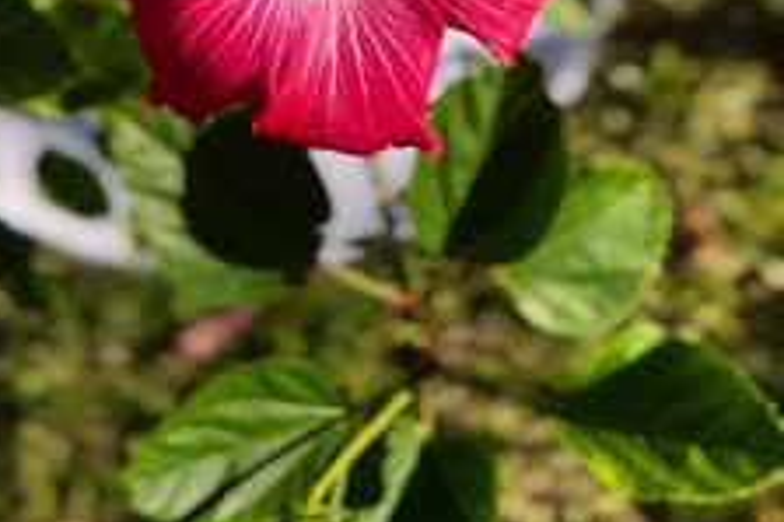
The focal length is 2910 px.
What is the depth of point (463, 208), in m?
0.76
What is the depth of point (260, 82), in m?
0.63
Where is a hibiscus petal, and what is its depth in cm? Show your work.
Pixel: (288, 50)
Endpoints: (134, 12), (428, 85)
Size in the image = √((428 − 134)² + (85 − 12)²) = 303 px
Real size ≈ 6.5 cm
Depth = focal length × real size / size in the image = 2910 × 6.5 / 303 = 62.4 cm
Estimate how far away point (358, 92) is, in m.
0.62
